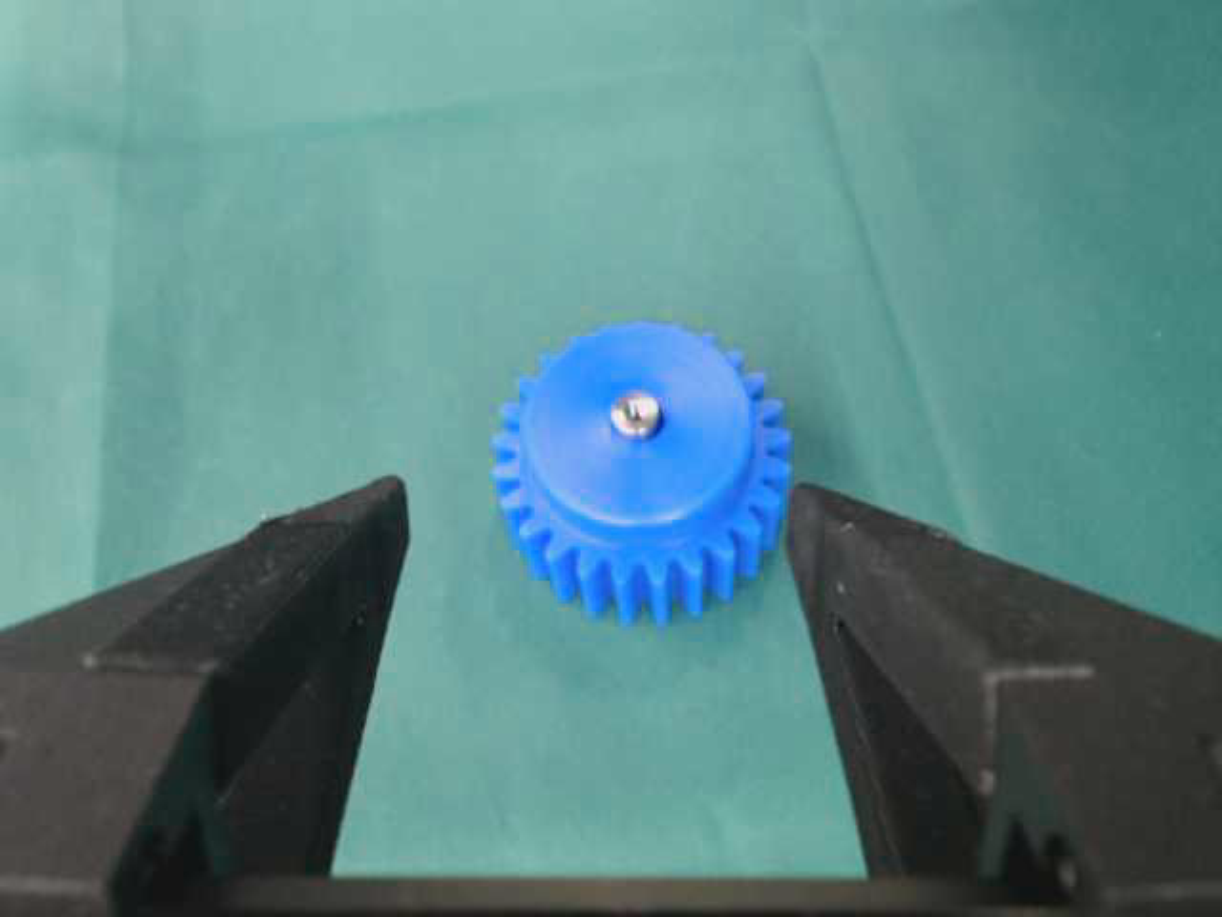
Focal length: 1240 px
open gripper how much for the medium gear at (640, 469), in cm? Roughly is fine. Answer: 8cm
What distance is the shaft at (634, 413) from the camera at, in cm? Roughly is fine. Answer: 31cm
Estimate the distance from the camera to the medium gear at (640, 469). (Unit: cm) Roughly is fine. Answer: 31cm
